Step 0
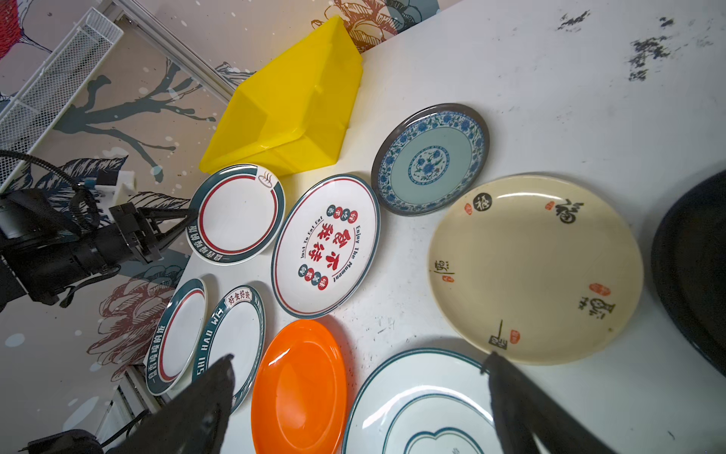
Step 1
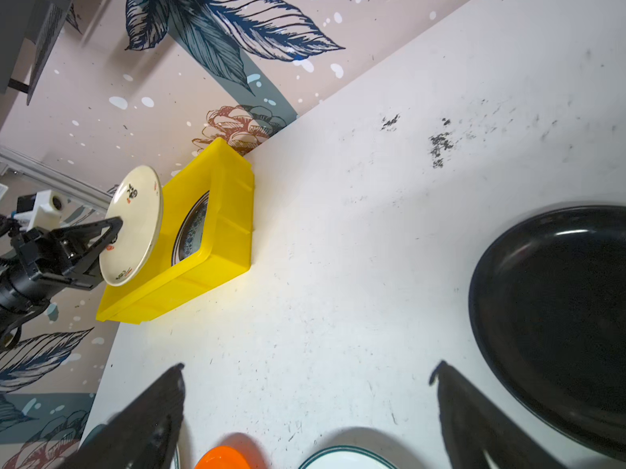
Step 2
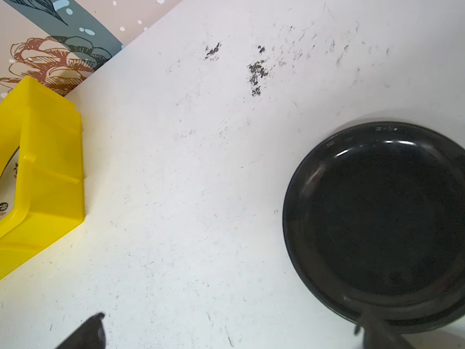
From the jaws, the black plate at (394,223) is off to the right as seen in the photo.
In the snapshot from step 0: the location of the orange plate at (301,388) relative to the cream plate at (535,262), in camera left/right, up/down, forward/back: 22 centimeters left, 15 centimeters down and 8 centimeters forward
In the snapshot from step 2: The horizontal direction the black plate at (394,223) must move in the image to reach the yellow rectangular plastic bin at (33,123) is left.
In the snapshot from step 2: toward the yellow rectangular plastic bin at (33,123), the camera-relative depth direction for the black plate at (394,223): farther
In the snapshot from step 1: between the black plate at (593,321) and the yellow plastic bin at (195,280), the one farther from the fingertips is the yellow plastic bin.
